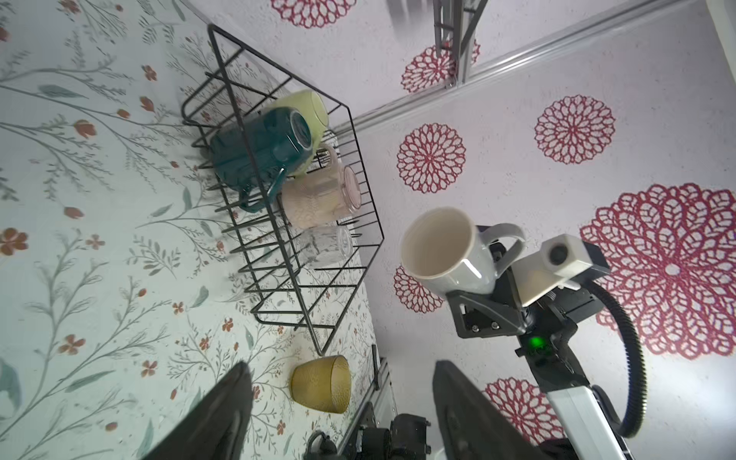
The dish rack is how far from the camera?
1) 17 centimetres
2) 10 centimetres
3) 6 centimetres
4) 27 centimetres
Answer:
4
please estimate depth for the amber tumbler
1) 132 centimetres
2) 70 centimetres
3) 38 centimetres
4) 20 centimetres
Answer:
3
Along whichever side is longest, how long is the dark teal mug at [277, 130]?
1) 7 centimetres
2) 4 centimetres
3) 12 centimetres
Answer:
3
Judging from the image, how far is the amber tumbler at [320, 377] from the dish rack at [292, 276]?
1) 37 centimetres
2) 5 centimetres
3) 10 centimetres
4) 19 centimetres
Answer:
4
